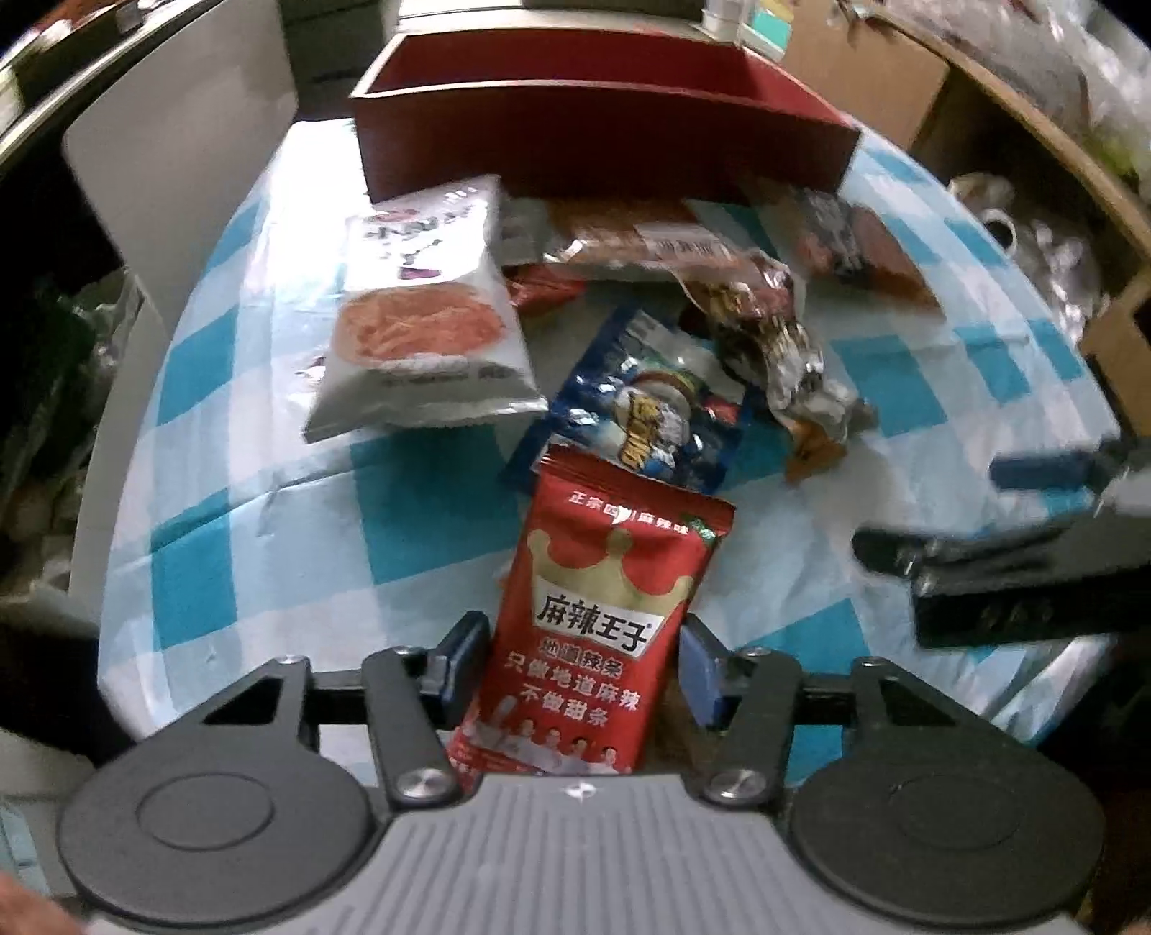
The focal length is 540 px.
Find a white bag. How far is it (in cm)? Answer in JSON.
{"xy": [424, 324], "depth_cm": 15.2}
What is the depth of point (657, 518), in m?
0.152
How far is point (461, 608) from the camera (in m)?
0.169
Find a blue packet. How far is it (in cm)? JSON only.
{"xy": [647, 411], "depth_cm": 19.0}
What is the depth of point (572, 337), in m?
0.212
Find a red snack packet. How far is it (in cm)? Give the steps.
Position in the image: (611, 576)
Edge pixels: (500, 605), (667, 665)
Size in the image = sqrt((667 - 500)^2 + (665 - 605)^2) = 177 px
True size ≈ 5.0 cm
Distance = focal length * true size / size in the image = 540 * 5.0 / 177 = 15.3 cm
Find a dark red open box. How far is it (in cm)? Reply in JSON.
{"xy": [596, 137], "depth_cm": 23.7}
